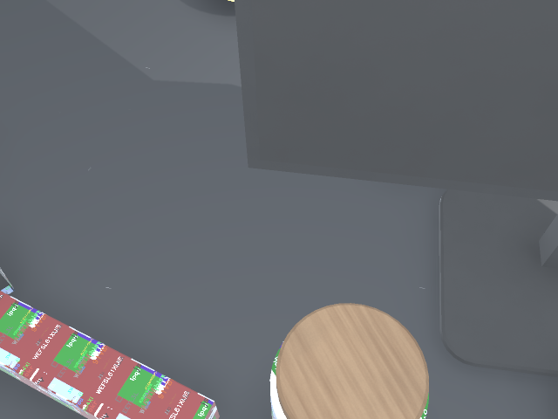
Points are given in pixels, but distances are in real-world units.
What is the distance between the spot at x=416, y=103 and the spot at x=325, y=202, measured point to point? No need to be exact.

About 8 inches

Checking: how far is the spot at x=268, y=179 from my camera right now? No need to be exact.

About 22 inches

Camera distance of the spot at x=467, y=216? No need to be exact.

About 21 inches

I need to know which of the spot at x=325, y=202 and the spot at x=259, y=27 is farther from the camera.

The spot at x=325, y=202

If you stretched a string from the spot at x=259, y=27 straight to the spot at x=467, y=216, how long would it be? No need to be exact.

About 11 inches

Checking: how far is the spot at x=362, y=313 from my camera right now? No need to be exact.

About 13 inches

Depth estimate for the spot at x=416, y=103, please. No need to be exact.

About 14 inches

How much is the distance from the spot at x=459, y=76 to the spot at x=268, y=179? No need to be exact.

About 10 inches

